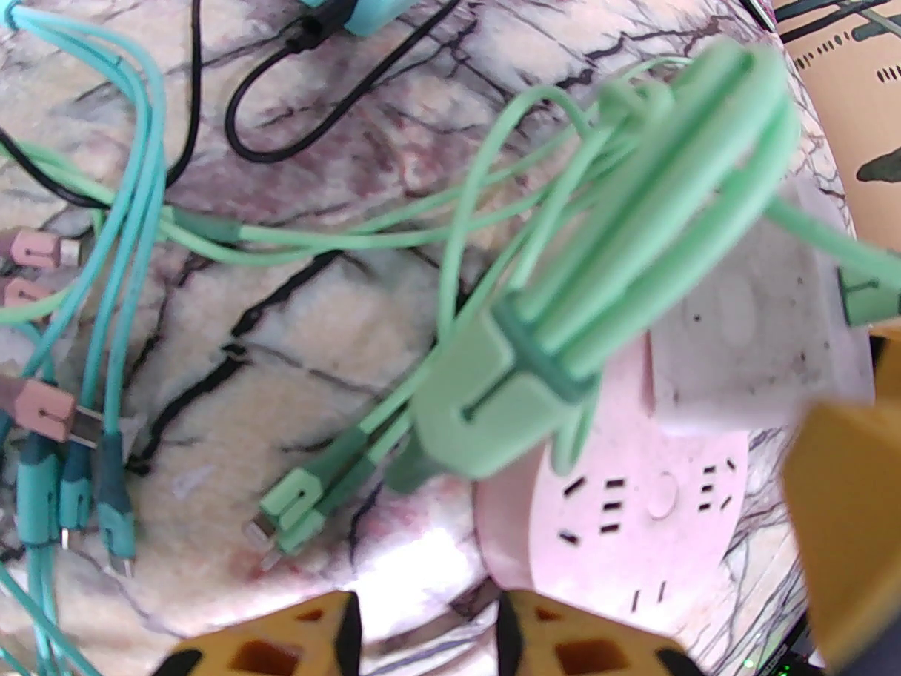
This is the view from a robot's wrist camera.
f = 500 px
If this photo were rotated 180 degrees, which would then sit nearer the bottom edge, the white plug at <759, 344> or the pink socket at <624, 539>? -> the white plug
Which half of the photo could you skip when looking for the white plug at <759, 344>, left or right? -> left
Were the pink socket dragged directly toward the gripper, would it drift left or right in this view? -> left
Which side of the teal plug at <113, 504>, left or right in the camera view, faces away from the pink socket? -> left
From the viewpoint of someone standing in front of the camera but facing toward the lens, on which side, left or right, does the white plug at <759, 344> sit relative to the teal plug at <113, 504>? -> left
